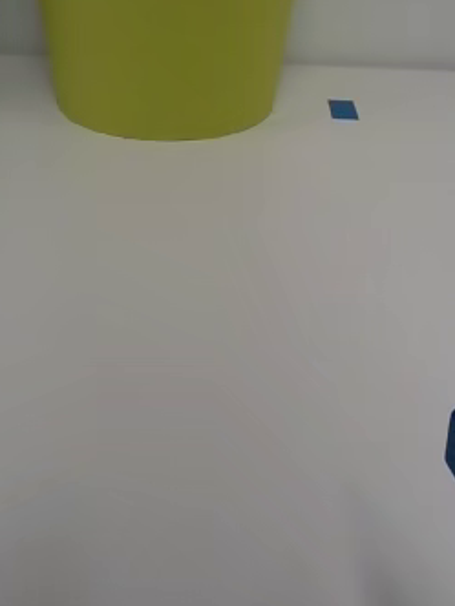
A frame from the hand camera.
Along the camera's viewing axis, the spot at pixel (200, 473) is 9.3 inches out.
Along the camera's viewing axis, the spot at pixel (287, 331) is 11.8 inches out.
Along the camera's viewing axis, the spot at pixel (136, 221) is 14.3 inches out.
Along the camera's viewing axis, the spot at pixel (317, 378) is 10.9 inches out.
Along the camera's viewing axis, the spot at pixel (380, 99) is 21.0 inches out.
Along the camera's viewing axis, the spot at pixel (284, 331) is 11.8 inches out.
